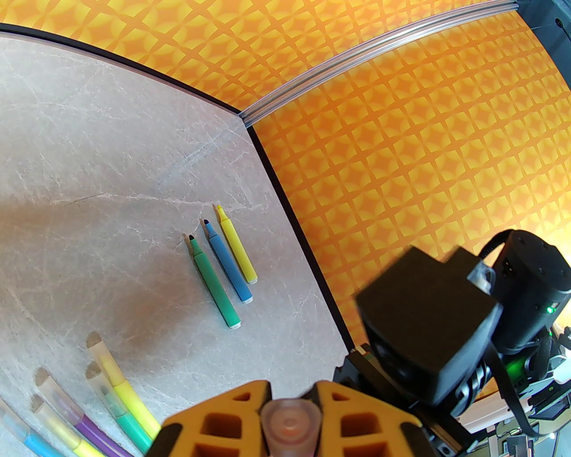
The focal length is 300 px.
Prompt: Could you tell me how far apart the spot at (385,93) and the spot at (142,82) really are? (in cm) Use a full sentence.
Response: As the crow flies, the spot at (385,93) to the spot at (142,82) is 54.5 cm.

Prompt: how much behind the spot at (142,82) is the spot at (456,163)
(in cm) Use a full sentence.
Response: The distance from the camera to the spot at (456,163) exceeds that to the spot at (142,82) by 21.8 cm.

Prompt: Would you say the spot at (386,133) lies more than 100 cm from where the camera is? True or false?
Response: false

Prompt: What's the distance from my viewpoint to the spot at (460,231)? (in cm) Use a full sentence.
Response: The distance between the camera and the spot at (460,231) comes out to 61.1 cm.

Prompt: Depth of the spot at (385,93) from the viewer? (in cm) Use a full sentence.
Response: The camera sees the spot at (385,93) at a depth of 63.5 cm.

Prompt: Need to know how much deeper the spot at (205,64) is than the spot at (104,161). (in cm) Use a full sentence.
Response: Along the optical axis, the spot at (205,64) lies beyond the spot at (104,161) by 22.4 cm.

Prompt: Distance of the spot at (386,133) relative to the spot at (205,64)? (in cm) Use a full sentence.
Response: The actual distance between the spot at (205,64) and the spot at (386,133) is close to 43.4 cm.

